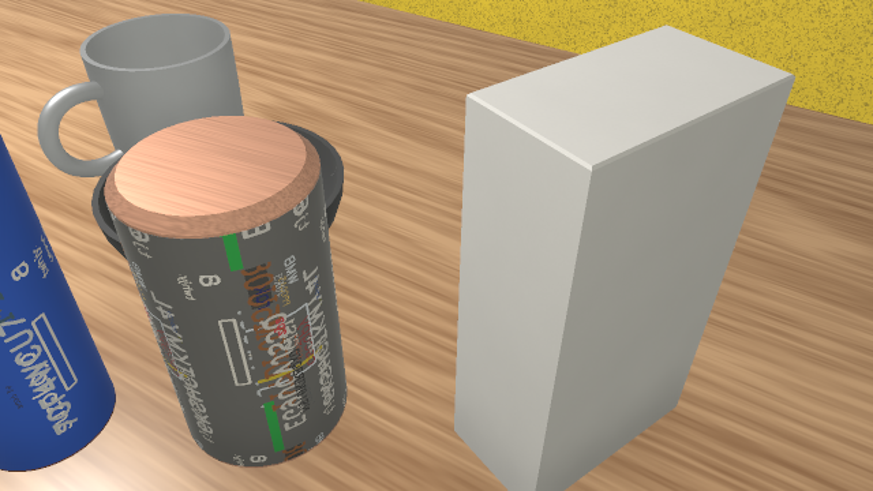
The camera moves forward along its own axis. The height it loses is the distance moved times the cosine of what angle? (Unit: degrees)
51
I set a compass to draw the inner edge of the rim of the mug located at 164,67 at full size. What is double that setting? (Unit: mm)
76
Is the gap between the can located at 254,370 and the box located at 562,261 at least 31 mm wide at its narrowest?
yes
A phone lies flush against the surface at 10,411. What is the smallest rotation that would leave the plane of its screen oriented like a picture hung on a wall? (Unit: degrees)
0
